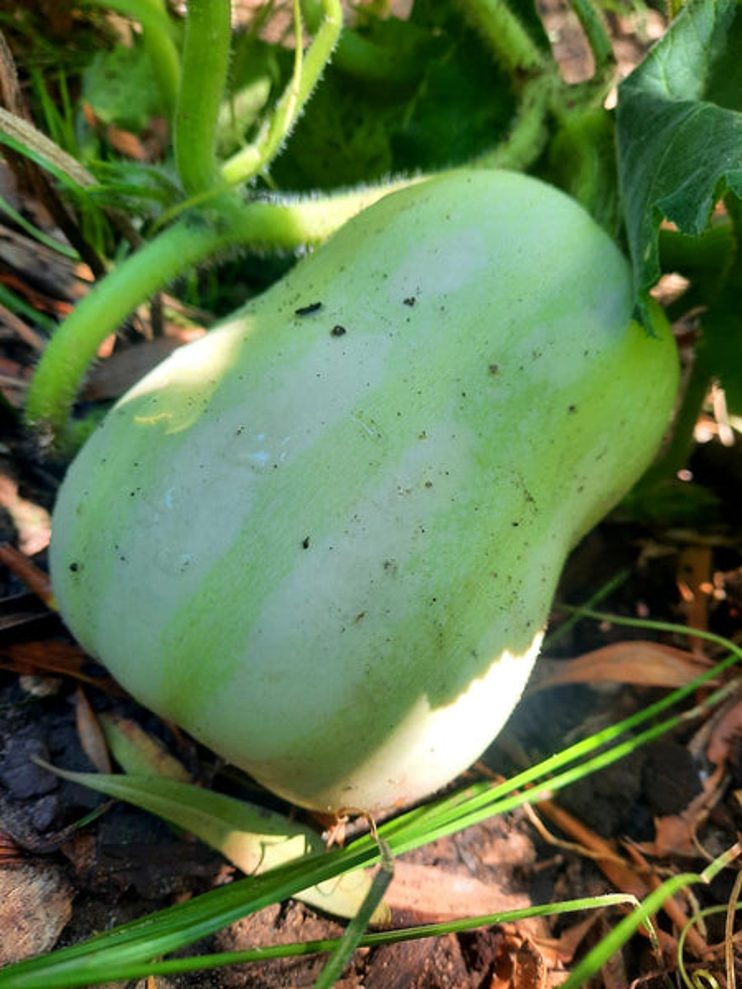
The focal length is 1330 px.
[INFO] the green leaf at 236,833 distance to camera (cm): 40.4
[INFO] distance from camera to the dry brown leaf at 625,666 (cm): 48.2
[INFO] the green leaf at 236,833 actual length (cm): 11.5
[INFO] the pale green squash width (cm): 13.3
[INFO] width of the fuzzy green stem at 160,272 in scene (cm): 1.4
